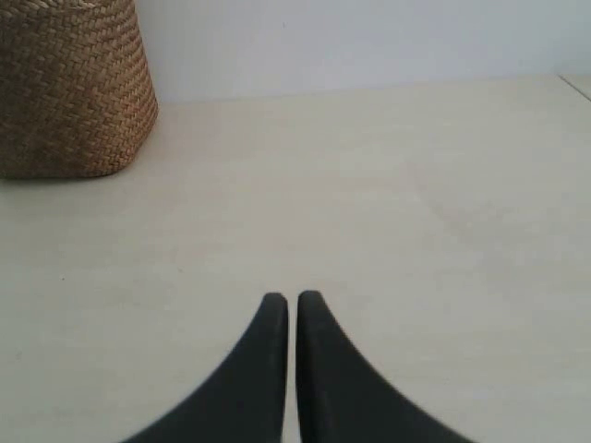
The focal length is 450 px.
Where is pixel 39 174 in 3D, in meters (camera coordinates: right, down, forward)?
(-0.290, -0.031, 0.524)

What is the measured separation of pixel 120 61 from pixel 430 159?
348mm

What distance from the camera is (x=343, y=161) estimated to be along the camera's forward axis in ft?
1.667

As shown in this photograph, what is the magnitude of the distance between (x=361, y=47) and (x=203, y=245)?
1.234 feet

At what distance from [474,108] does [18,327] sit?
1.787 feet

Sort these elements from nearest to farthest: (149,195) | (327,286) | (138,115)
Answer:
(327,286) < (149,195) < (138,115)

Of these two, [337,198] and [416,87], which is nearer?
[337,198]

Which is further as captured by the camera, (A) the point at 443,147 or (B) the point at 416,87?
(B) the point at 416,87

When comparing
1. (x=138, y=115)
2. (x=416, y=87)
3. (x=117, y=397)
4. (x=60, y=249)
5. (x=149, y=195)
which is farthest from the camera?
(x=416, y=87)

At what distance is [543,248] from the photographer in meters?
0.371

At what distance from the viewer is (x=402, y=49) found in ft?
2.071

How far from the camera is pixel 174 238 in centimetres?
42.2

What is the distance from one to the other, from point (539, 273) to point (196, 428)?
13.87 inches

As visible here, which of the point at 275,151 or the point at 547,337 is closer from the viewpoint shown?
the point at 547,337

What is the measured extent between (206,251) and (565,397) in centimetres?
28.1

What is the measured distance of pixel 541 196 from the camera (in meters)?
0.428

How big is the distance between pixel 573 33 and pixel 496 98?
5.67 inches

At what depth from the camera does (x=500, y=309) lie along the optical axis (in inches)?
12.78

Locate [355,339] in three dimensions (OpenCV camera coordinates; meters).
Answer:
(0.042, 0.095, 0.314)

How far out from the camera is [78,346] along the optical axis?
32.9cm

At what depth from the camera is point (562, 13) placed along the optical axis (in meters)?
0.604

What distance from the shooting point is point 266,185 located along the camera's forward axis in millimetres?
481

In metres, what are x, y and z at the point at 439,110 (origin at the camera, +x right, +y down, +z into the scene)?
(0.188, -0.119, 0.593)
